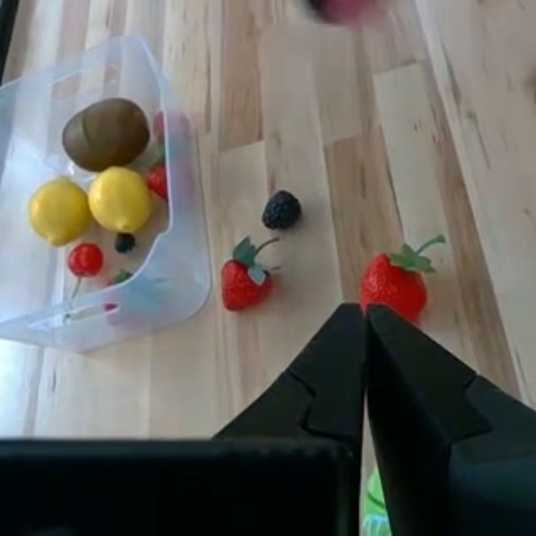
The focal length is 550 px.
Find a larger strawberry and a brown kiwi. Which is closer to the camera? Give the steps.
Larger strawberry: at (395, 282), depth ≈ 29.3 cm
Brown kiwi: at (105, 130), depth ≈ 39.0 cm
Comparison: 29.3 < 39.0
Closer to the camera: larger strawberry
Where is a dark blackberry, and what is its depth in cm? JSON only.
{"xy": [282, 209], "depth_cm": 35.2}
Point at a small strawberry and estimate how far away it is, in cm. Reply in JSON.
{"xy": [243, 280], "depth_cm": 33.2}
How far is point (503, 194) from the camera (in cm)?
33.3
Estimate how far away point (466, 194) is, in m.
0.341
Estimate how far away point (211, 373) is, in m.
0.338
